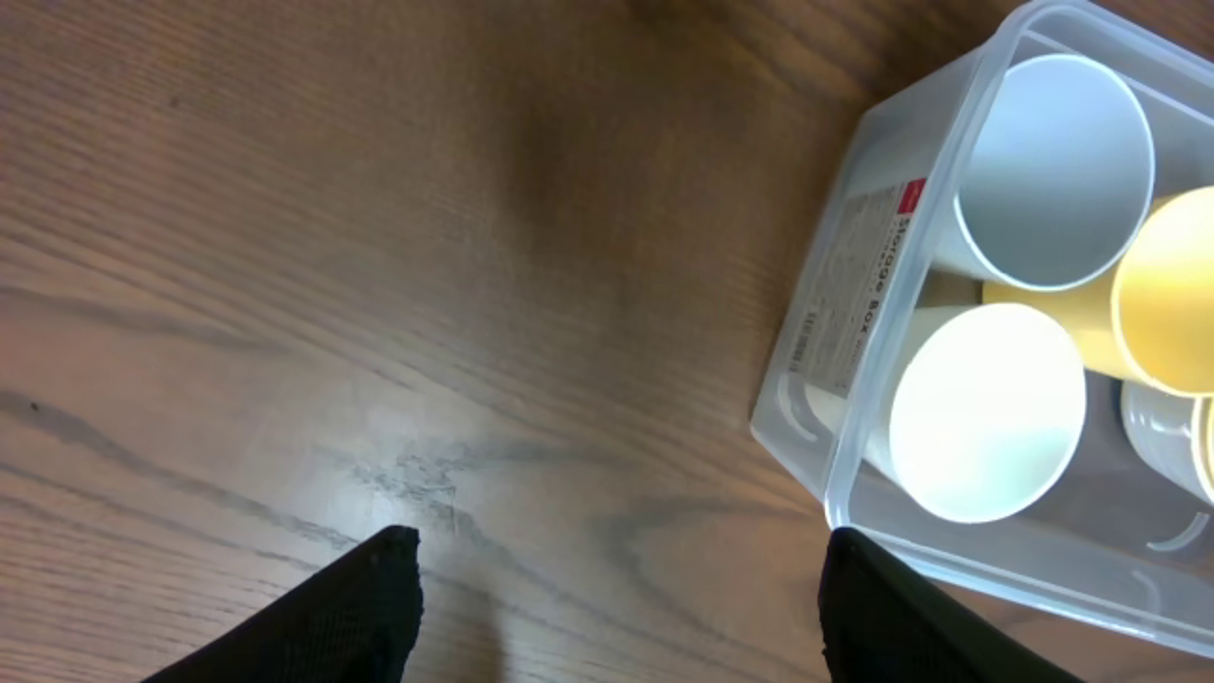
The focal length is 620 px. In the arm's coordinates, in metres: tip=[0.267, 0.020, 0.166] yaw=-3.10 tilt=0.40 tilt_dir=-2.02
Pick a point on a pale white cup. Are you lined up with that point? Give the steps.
Pale white cup: at (1051, 202)
Going straight down, the gripper lands at: (529, 379)
Error right in the image ~ 0.196 m
Error up in the image ~ 0.075 m
Image right, in the arm's axes = (cos(yaw), sin(yaw)) = (cos(-3.10), sin(-3.10)) = (-0.999, -0.042)
Image up, in the arm's axes = (-sin(yaw), cos(yaw)) = (0.042, -0.999)
Move = error right * image right + error up * image up = 0.196 * (-0.999, -0.042) + 0.075 * (0.042, -0.999) = (-0.193, -0.083) m
Goal = tip + move = (0.267, 0.020) + (-0.193, -0.083) = (0.074, -0.063) m
Distance to move = sqrt((-0.193)**2 + (-0.083)**2) = 0.210 m
Lined up (within 0.02 m)? 0.210 >= 0.02, so no
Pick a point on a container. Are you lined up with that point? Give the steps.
Container: at (1093, 539)
Going straight down, the gripper lands at: (529, 379)
Error right in the image ~ 0.305 m
Error up in the image ~ -0.096 m
Image right, in the arm's axes = (cos(yaw), sin(yaw)) = (cos(-3.10), sin(-3.10)) = (-0.999, -0.042)
Image up, in the arm's axes = (-sin(yaw), cos(yaw)) = (0.042, -0.999)
Move = error right * image right + error up * image up = 0.305 * (-0.999, -0.042) + (-0.096) * (0.042, -0.999) = (-0.309, 0.083) m
Goal = tip + move = (0.267, 0.020) + (-0.309, 0.083) = (-0.042, 0.103) m
Distance to move = sqrt((-0.309)**2 + 0.083**2) = 0.320 m
Lined up (within 0.02 m)? 0.320 >= 0.02, so no
